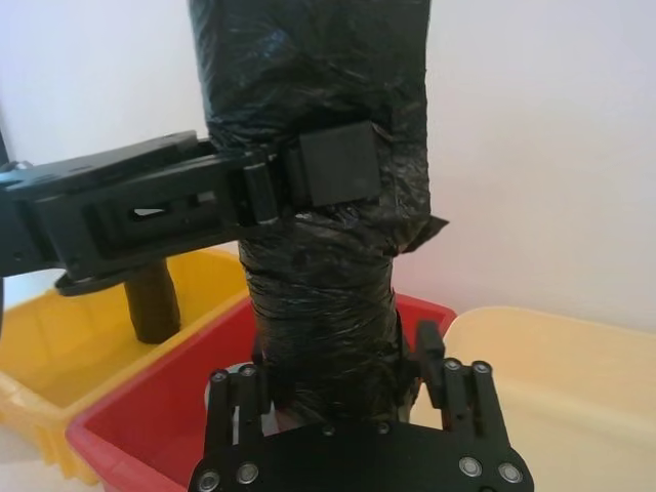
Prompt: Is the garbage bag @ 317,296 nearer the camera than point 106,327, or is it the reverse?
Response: the garbage bag @ 317,296

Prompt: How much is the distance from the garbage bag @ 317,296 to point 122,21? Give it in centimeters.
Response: about 48.3 cm

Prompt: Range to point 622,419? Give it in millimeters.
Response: about 280 mm

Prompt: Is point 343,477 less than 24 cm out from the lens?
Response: yes

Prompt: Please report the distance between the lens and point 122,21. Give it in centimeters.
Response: about 45.6 cm

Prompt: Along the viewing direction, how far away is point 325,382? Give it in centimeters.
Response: about 14.1 cm

